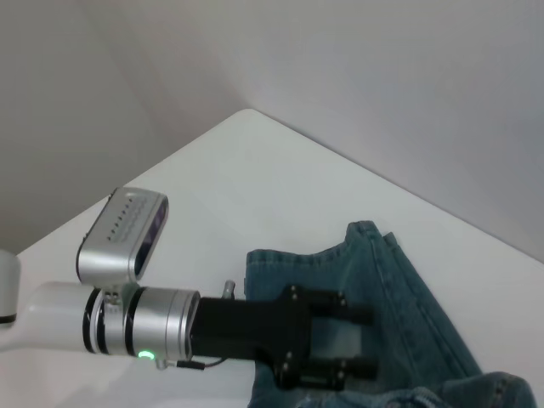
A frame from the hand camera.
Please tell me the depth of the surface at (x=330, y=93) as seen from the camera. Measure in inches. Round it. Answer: 26 in.
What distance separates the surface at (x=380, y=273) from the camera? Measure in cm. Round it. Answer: 56 cm.
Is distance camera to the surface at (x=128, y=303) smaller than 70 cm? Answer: Yes.
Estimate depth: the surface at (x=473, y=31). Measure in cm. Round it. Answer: 41 cm.
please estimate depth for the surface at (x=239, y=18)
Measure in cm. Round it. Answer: 72 cm.
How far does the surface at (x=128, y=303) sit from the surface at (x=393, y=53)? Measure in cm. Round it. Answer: 34 cm.
